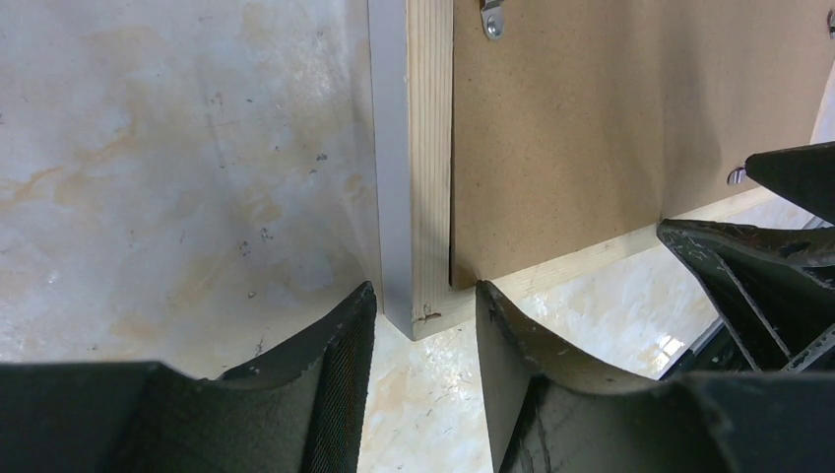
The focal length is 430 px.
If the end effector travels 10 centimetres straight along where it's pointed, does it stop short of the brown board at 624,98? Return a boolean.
False
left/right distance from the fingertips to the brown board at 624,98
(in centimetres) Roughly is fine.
Right: 8 centimetres
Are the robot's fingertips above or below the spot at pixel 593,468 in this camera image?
Above
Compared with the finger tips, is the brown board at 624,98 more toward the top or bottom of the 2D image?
Top
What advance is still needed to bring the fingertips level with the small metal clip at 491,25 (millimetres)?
Approximately 47 millimetres
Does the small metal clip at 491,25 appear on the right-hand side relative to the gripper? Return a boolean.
True
